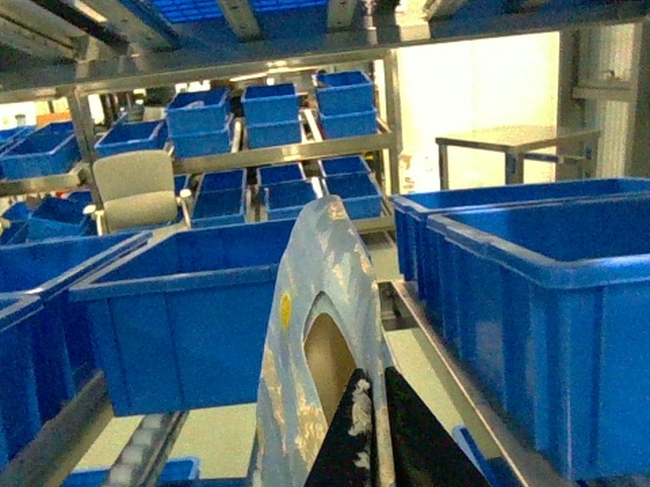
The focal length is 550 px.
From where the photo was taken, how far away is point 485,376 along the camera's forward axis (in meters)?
0.552

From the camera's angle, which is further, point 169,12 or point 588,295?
point 169,12

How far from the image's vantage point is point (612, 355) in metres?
0.378

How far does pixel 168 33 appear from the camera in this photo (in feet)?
2.882

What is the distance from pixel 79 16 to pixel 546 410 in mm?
809

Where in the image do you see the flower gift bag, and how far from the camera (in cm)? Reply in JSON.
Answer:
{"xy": [313, 334], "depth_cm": 13.9}

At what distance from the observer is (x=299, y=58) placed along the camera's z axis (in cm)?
93.6

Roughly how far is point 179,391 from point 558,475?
416 millimetres

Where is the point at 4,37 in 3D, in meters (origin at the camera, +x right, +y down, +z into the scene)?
(-0.446, -0.288, 0.761)

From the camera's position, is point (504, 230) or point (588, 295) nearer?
point (588, 295)

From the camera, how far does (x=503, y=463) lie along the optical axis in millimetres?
450

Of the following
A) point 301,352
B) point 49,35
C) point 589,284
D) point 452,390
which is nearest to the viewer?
point 301,352

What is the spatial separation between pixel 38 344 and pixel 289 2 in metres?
0.594

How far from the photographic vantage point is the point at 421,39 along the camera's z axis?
928 millimetres

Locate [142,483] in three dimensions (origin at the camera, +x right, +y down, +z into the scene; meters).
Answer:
(-0.191, 0.253, 0.557)

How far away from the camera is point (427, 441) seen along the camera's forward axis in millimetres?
75

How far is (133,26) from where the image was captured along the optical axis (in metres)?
0.781

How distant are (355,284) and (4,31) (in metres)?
0.825
